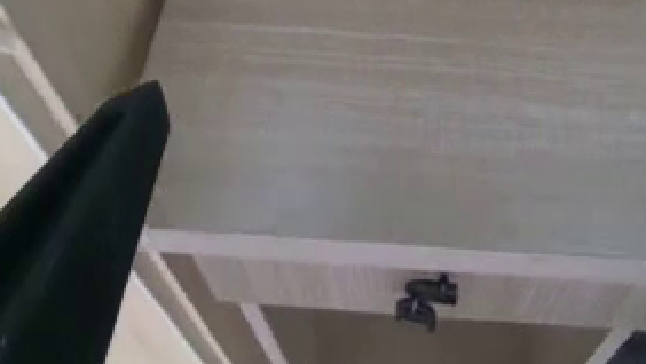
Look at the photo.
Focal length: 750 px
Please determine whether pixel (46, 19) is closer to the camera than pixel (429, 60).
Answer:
yes
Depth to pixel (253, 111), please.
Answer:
0.405 m
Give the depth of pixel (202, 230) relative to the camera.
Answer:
0.375 m
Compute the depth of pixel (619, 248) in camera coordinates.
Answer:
0.353 m
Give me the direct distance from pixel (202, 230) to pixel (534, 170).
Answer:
0.165 m
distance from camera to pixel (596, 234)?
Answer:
0.357 m
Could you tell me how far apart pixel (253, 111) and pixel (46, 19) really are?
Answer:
0.109 m
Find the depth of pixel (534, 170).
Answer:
0.376 m
